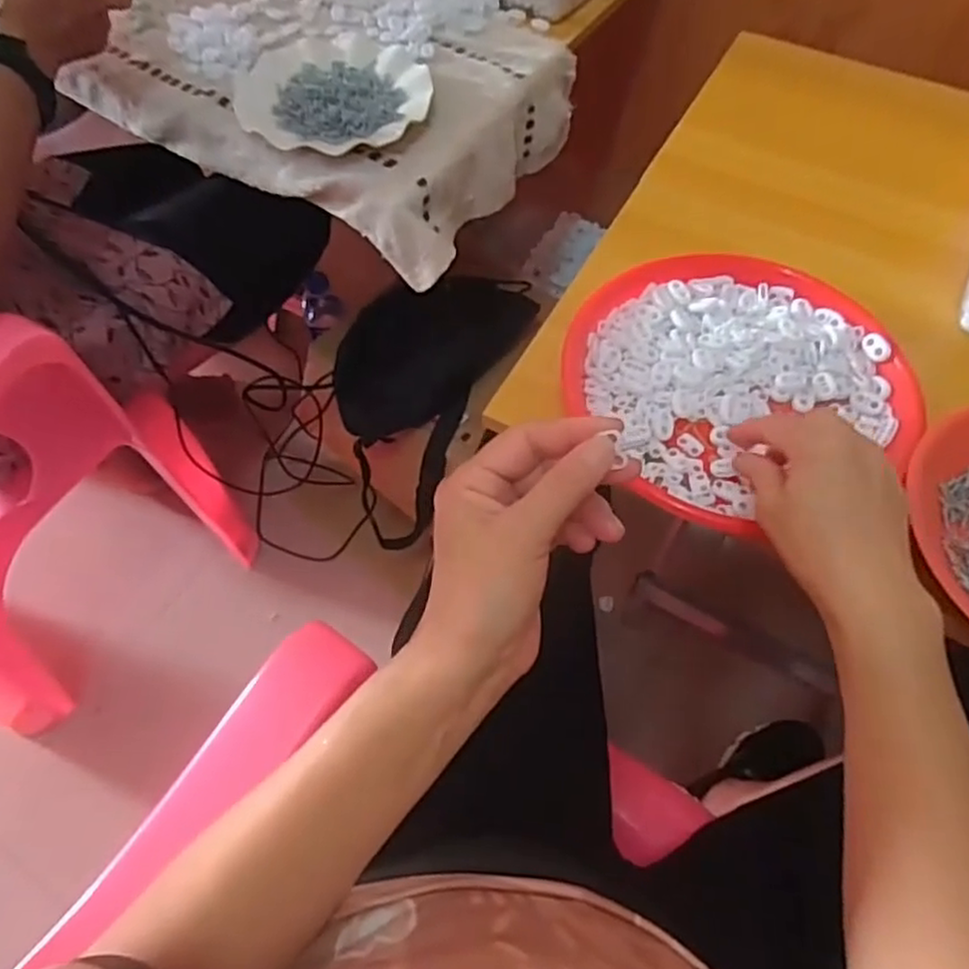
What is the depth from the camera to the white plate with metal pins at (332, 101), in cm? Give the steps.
Edges: (232, 105), (433, 86)
True size parallel to the image plane: about 19.8 cm
Size in the image = sqrt((433 - 232)^2 + (105 - 86)^2) = 202 px
Focal length: about 700 px
Depth = focal length * true size / size in the image = 700 * 19.8 / 202 = 68.6 cm
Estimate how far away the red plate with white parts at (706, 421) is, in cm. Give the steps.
Edges: (560, 393), (921, 393)
True size parallel to the image plane: about 25.4 cm
Size in the image = 921 - 560 = 361 px
Depth = focal length * true size / size in the image = 700 * 25.4 / 361 = 49.3 cm
